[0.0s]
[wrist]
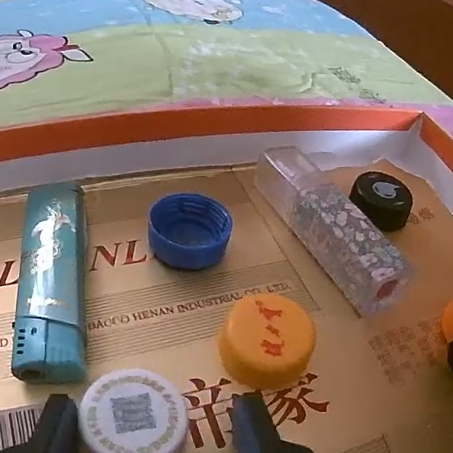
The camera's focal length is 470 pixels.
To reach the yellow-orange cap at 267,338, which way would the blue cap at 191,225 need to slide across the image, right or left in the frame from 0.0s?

right

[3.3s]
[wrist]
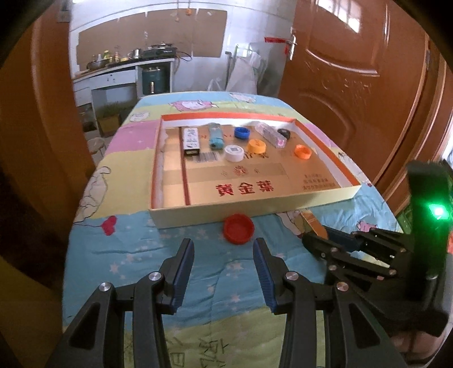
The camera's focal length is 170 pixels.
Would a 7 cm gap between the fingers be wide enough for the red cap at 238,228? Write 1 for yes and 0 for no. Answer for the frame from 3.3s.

1

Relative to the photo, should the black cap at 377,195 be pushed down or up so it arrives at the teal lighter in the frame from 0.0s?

down

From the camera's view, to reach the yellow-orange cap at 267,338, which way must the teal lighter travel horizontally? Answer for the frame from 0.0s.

right

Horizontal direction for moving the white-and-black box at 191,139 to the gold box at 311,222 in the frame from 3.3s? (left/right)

right

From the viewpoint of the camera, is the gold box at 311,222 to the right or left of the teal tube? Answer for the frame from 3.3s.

right

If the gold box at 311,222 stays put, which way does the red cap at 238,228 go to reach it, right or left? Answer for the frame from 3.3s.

right

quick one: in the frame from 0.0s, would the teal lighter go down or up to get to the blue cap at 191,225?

up

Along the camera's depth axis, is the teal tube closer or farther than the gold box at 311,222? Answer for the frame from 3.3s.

farther

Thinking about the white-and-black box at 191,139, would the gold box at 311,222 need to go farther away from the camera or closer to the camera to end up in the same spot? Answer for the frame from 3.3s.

farther

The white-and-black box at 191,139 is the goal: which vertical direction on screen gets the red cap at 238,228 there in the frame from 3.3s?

up

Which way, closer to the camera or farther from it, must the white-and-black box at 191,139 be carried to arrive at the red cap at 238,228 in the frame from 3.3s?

closer

